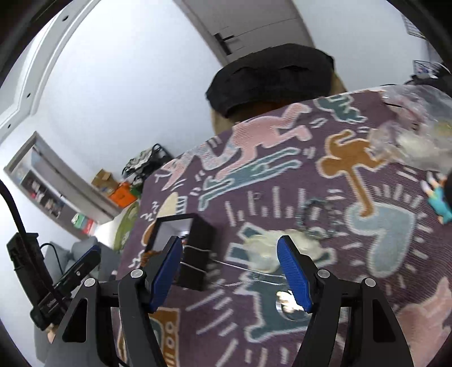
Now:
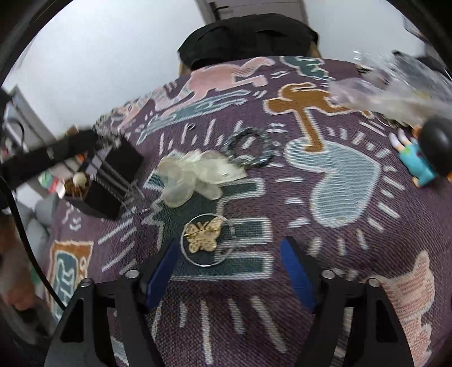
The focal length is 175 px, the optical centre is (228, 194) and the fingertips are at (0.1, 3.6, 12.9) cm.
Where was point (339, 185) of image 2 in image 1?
[387, 243]
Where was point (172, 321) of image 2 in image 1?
[276, 361]
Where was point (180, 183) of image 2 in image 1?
[266, 258]
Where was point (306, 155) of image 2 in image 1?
[362, 220]
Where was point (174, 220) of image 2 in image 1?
[267, 290]
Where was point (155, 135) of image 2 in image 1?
[218, 202]
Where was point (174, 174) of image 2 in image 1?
[258, 249]
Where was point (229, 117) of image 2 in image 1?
[290, 184]
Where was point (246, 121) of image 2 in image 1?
[307, 189]
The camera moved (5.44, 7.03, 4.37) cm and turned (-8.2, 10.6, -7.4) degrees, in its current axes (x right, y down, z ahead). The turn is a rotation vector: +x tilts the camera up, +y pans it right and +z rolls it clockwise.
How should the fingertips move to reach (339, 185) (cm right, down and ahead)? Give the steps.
In image 1: (387, 243)
Lens distortion: too large to triangulate
Depth by eye ≈ 14.4 cm
Right of the camera ≈ 10.7 cm
Down from the camera ≈ -0.8 cm
From the fingertips = (right, down, depth) - fingertips = (10.7, -0.8, 14.4) - (0.1, 3.6, 12.9) = (10.6, -4.4, 1.5) cm
Would closing now pinch that exact spot? no
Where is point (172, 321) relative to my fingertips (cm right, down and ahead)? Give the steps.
In image 1: (276, 361)
Lens distortion: too large to triangulate
Depth by eye ≈ 11.8 cm
Right of the camera ≈ -5.0 cm
Down from the camera ≈ 11.2 cm
From the fingertips = (right, down, depth) - fingertips = (-5.0, 11.2, 11.8) - (0.1, 3.6, 12.9) = (-5.1, 7.6, -1.1) cm
Would closing now pinch that exact spot? no
